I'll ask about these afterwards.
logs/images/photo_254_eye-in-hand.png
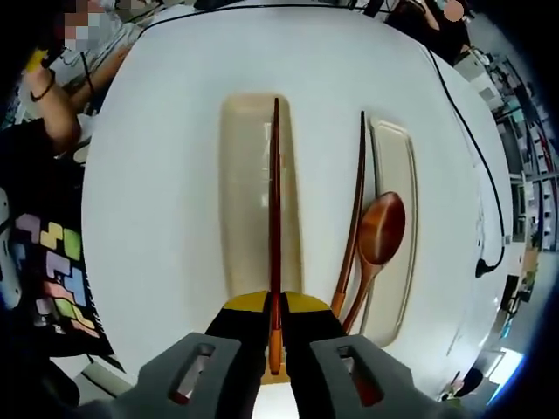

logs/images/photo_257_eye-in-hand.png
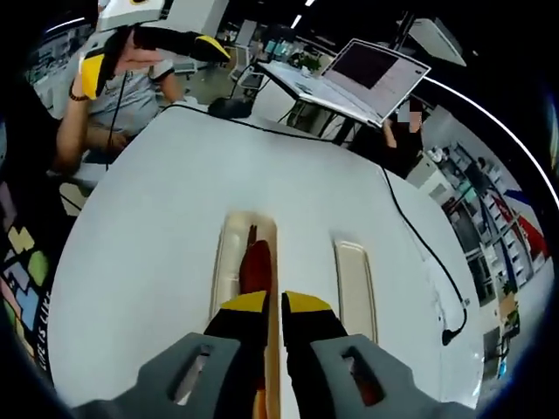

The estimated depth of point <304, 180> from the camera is 30.0 cm.
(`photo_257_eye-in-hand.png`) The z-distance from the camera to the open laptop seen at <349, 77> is 43.9 cm.
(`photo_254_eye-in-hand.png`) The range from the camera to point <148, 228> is 12.7 cm.
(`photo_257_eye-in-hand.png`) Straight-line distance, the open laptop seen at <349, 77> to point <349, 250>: 52.9 cm.
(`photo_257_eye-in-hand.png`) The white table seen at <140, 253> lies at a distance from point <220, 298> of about 8.7 cm.
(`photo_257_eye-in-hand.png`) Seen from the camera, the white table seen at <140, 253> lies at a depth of 13.3 cm.
